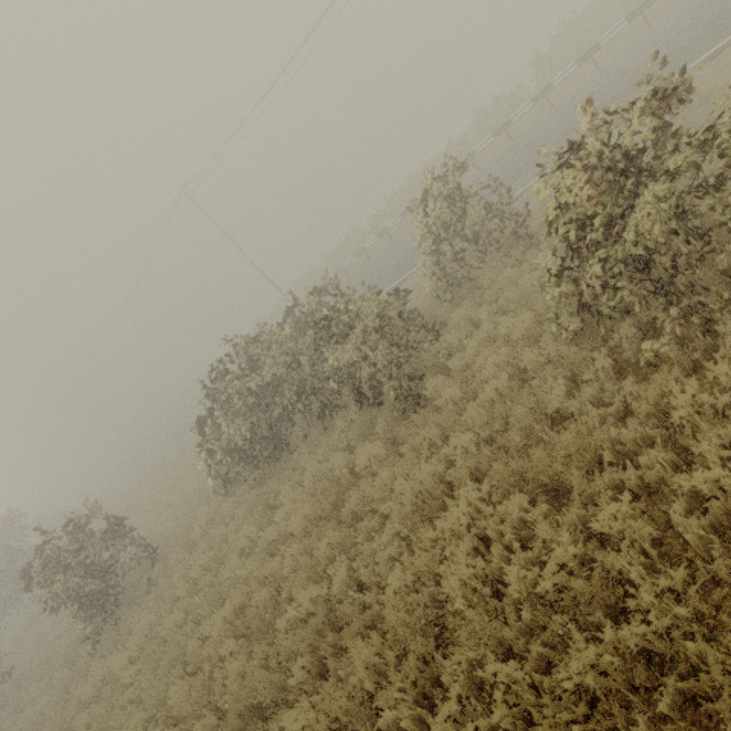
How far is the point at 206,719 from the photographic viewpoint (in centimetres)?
787

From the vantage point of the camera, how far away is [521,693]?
4.22m

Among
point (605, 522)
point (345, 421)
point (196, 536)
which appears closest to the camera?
point (605, 522)

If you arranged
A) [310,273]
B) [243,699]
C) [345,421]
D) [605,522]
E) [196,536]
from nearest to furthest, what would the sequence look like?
[605,522], [243,699], [345,421], [196,536], [310,273]

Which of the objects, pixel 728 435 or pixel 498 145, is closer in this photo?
pixel 728 435

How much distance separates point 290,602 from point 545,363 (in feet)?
20.3

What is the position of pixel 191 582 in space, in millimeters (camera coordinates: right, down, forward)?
(-4486, 5634, 12800)

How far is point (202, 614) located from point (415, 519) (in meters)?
6.53

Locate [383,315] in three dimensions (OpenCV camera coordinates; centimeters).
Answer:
(43, -112, 1096)

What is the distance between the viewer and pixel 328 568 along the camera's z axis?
8539 millimetres

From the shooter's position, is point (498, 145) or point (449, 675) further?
point (498, 145)

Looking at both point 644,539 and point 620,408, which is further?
point 620,408

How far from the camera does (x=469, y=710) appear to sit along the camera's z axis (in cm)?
470

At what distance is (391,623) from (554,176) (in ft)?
19.1

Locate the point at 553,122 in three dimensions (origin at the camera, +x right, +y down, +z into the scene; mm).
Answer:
(6910, -8878, 17745)

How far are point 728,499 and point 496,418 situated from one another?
3.41m

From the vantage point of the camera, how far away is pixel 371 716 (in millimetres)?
5587

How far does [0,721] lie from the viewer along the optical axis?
17.6m

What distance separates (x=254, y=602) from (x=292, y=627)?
137cm

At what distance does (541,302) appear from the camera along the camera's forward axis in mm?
9302

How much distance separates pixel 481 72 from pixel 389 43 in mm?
16318

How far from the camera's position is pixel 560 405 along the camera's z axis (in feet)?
22.2
